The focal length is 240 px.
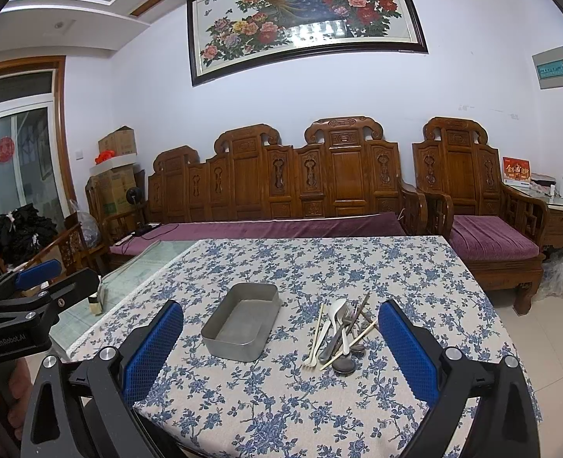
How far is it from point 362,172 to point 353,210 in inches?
9.96

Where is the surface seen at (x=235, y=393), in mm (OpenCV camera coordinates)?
(-81, 288, 343)

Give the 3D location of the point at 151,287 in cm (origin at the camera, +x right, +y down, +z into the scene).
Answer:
(-45.1, 19.9, 72.8)

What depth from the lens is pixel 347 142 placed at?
57.52 inches

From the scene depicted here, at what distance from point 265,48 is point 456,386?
1.930 metres

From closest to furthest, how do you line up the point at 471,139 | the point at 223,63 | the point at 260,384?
the point at 260,384, the point at 471,139, the point at 223,63

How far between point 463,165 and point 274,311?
153.1cm

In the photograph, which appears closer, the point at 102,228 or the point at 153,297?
the point at 153,297

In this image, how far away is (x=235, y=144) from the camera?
1688 millimetres

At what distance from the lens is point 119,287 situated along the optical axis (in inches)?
29.63

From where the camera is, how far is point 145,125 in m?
1.903

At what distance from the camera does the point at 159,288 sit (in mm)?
717

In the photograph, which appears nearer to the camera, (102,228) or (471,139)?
(471,139)

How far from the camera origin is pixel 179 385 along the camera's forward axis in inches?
14.13

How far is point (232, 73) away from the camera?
1.535 meters

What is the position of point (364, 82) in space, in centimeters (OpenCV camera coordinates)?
(55.1, -98.2, 131.8)

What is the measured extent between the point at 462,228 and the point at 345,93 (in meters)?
1.112

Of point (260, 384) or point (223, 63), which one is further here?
point (223, 63)

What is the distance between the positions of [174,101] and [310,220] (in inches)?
61.78

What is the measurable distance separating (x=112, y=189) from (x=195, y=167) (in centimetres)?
80.7

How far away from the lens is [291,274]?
2.360 ft

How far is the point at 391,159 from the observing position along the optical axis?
1382mm

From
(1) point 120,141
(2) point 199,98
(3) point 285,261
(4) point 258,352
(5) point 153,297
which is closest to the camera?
(4) point 258,352
